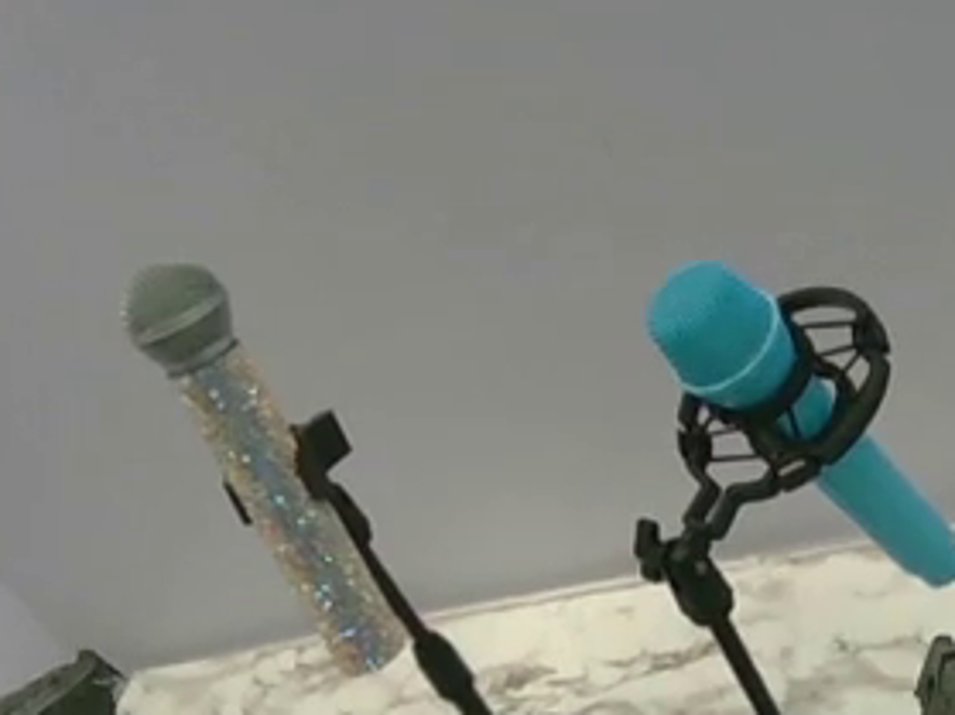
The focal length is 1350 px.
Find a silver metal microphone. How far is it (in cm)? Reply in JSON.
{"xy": [172, 309], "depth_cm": 62.2}
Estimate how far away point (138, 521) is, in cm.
107.0
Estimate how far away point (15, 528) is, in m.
1.104
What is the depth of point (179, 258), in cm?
87.9
